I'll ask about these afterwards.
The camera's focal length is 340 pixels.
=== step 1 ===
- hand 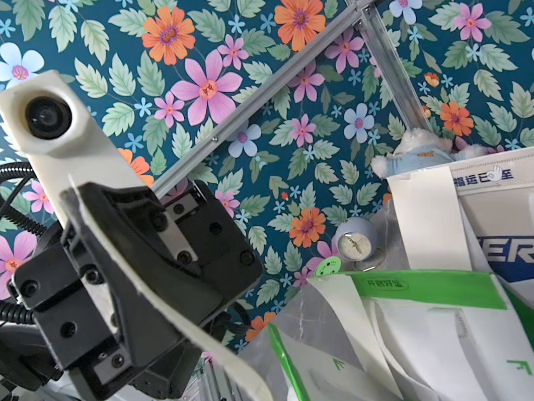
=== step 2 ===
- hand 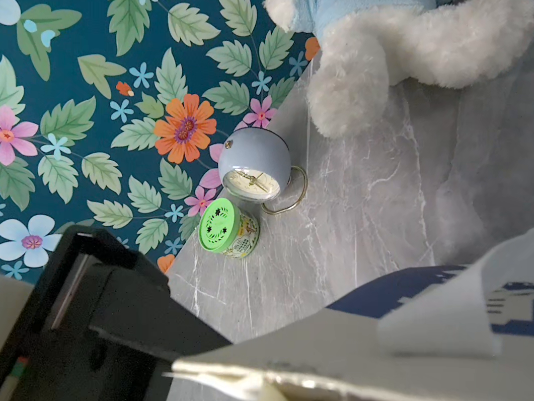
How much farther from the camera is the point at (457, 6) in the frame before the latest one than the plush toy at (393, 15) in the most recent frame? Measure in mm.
289

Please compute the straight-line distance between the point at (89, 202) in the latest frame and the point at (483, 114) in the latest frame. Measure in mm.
515

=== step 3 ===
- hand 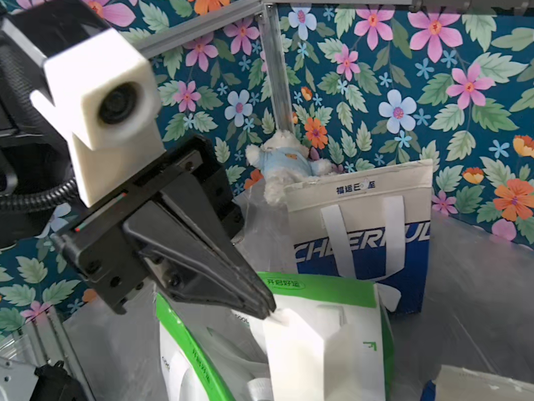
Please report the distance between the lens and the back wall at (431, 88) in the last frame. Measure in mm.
632

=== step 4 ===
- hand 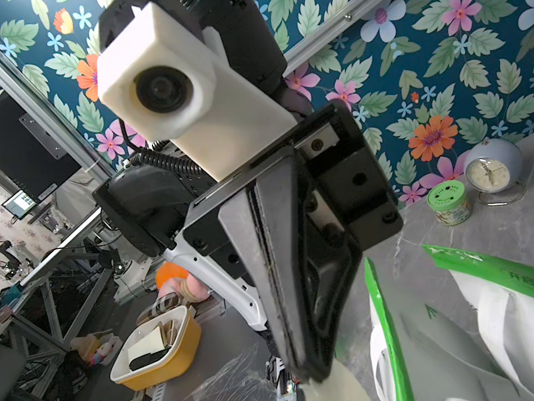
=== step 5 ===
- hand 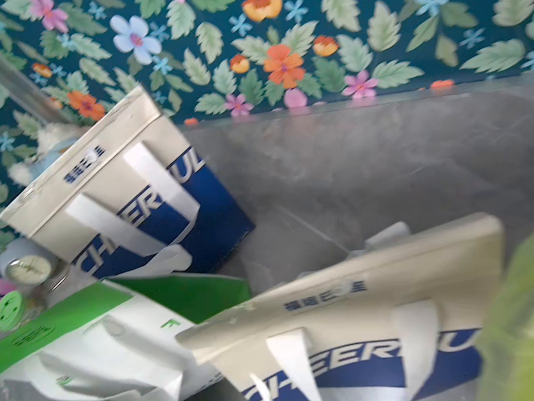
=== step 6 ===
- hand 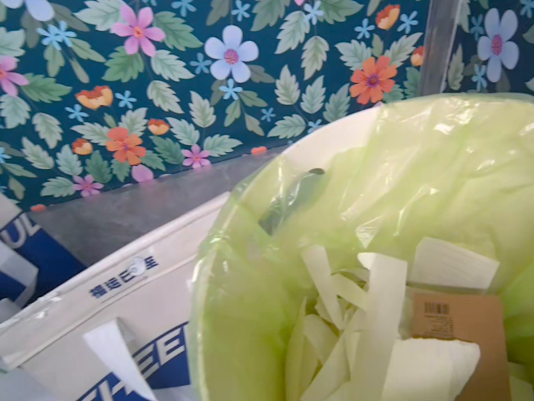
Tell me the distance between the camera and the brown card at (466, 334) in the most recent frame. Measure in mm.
285

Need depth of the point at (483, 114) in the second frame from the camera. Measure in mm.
323

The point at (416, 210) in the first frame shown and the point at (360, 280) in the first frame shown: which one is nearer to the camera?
point at (360, 280) in the first frame shown

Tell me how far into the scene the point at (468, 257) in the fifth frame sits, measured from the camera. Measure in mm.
184

